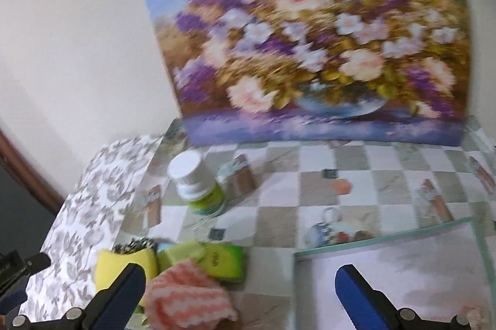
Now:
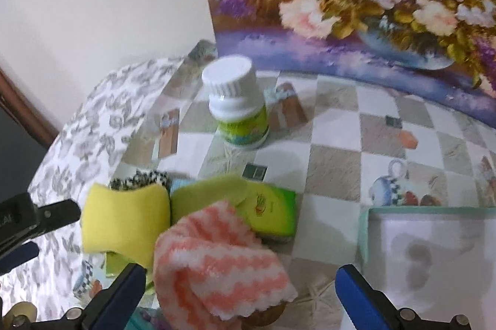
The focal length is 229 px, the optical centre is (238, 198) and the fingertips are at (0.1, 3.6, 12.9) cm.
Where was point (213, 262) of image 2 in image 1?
[179, 296]
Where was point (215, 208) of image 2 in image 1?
[183, 263]
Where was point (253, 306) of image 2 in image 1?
[201, 319]
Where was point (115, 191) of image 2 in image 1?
[117, 254]
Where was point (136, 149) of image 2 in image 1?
[131, 220]
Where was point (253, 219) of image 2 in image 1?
[210, 269]
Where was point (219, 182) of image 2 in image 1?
[187, 246]
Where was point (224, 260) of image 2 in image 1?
[185, 294]
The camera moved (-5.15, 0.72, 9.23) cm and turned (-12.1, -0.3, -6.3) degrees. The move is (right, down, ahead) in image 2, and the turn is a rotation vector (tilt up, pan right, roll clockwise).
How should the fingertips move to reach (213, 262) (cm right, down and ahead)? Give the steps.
Match in image 1: (179, 296)
Lens distortion: too large to triangulate
Depth by eye ~ 11.9 cm
Right of the camera ~ -1.3 cm
Down from the camera ~ 3.5 cm
Offset = (right, down, depth) - fingertips = (-1.3, 3.5, 11.9) - (0.1, 3.6, 12.9) = (-1.4, -0.1, -1.0) cm
Would closing now pinch that exact spot? yes
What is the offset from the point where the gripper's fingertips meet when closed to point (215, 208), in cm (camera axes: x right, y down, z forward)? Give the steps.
Match in image 1: (183, 263)
Lens distortion: too large to triangulate
Depth by eye ~ 18.5 cm
Right of the camera = (x - centre x) * depth / focal length = (215 - 238) * 18.5 / 229 = -1.9 cm
Down from the camera = (y - centre y) * depth / focal length = (208 - 198) * 18.5 / 229 = 0.8 cm
Offset = (right, down, depth) - fingertips = (-1.9, 0.8, 18.5) - (0.1, 3.6, 12.9) = (-2.0, -2.8, 5.6) cm
Would closing now pinch that exact spot? no
